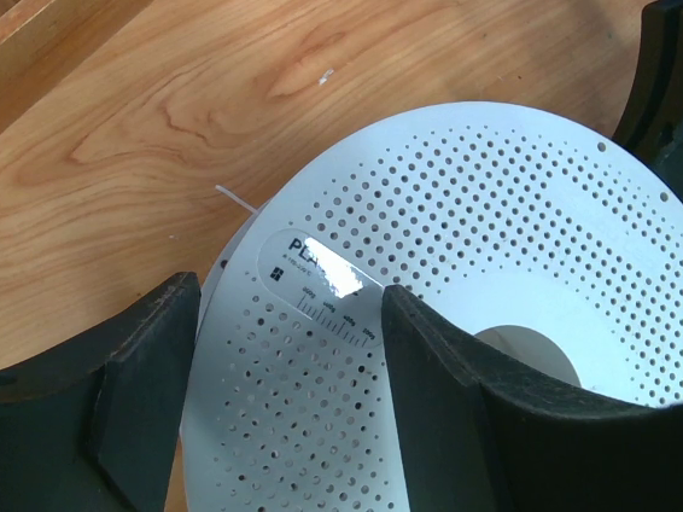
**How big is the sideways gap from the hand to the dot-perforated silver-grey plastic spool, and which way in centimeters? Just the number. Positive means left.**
-5.8

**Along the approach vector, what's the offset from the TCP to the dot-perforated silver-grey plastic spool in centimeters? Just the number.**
3.1

